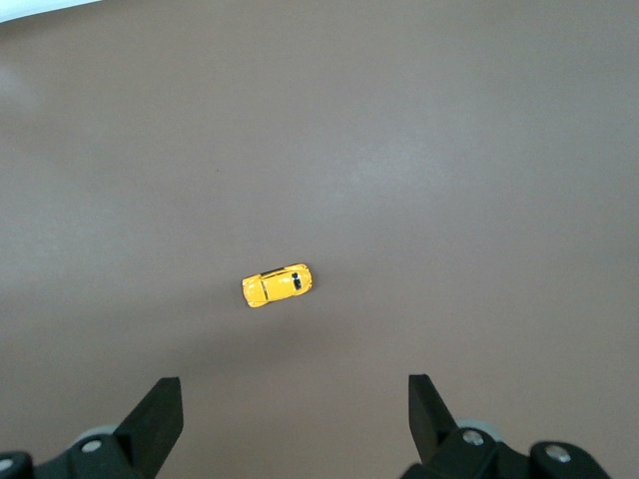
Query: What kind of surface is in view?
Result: It is a plain, smooth greyish-brown surface with a soft sheen.
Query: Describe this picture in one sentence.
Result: A small yellow toy car sits alone on a plain greyish-brown surface, with two black gripper fingers showing at the bottom edge.
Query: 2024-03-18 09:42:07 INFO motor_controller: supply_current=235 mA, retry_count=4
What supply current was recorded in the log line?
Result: 235 mA
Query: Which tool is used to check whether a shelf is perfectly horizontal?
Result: A spirit level
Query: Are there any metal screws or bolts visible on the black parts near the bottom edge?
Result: Yes, there are.
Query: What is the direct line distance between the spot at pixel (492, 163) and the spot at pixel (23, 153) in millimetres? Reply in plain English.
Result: Roughly 730mm in a straight line.
